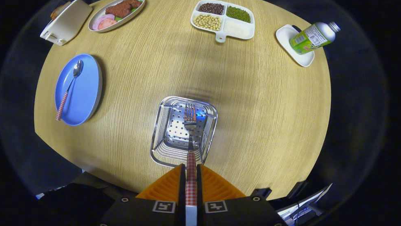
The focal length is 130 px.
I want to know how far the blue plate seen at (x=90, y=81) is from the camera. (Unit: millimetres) about 236 millimetres
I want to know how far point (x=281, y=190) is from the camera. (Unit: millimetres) about 268 millimetres
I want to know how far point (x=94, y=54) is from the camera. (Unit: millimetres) about 240 millimetres
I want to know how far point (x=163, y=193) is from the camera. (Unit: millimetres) about 82 millimetres
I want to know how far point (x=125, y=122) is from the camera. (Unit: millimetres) about 255 millimetres
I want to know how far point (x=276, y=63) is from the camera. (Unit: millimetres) about 256 millimetres
